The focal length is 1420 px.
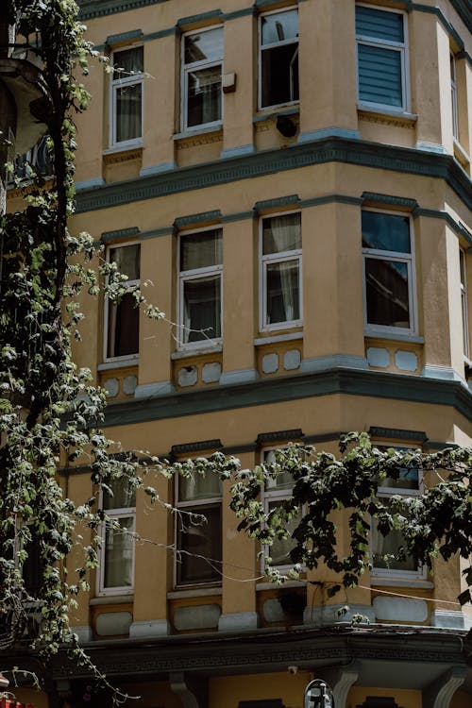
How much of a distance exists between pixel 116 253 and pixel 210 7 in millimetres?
4015

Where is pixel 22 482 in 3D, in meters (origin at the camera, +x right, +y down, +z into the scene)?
(-1.85, 1.12, 12.30)

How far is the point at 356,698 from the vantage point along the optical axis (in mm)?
18609

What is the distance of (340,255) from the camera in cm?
1948

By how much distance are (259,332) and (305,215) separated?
177 cm

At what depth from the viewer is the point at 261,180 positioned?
804 inches

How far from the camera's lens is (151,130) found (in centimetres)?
2162

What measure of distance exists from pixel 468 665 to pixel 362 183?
22.2 ft

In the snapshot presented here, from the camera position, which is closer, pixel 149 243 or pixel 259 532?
pixel 259 532

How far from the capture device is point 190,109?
2166cm

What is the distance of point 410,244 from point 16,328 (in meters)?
8.59

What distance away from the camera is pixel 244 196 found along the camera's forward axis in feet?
67.3

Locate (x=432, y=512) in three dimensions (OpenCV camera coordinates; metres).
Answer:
(1.80, 1.44, 12.95)

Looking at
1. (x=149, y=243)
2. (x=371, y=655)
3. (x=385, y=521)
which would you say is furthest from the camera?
(x=149, y=243)

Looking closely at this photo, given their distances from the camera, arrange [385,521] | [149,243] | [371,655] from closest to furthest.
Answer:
[385,521]
[371,655]
[149,243]

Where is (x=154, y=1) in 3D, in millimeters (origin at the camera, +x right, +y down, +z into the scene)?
(-1271, -5489, 22078)

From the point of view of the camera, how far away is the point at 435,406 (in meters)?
19.4

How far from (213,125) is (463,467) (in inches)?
353

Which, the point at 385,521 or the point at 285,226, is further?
the point at 285,226

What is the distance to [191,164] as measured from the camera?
830 inches

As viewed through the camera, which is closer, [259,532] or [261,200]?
[259,532]

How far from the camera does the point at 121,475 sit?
44.4 feet

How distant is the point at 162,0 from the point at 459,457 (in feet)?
37.7
